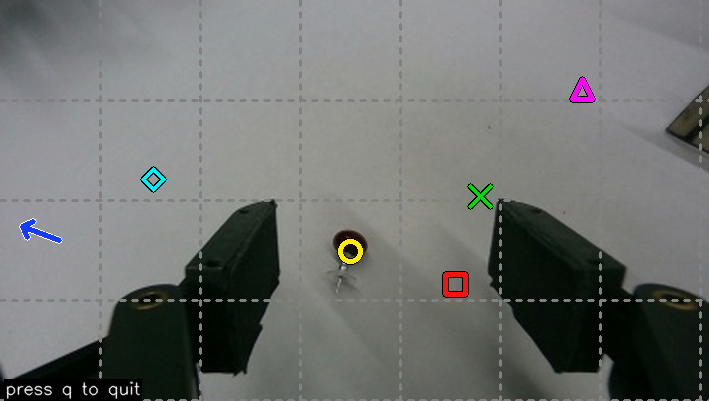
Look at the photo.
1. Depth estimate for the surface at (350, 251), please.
roughly 120 mm
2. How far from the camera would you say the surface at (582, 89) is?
roughly 151 mm
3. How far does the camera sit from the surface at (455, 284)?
roughly 117 mm
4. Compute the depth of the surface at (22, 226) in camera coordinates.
roughly 149 mm
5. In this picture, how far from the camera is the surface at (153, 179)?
roughly 154 mm
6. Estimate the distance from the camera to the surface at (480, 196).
roughly 131 mm
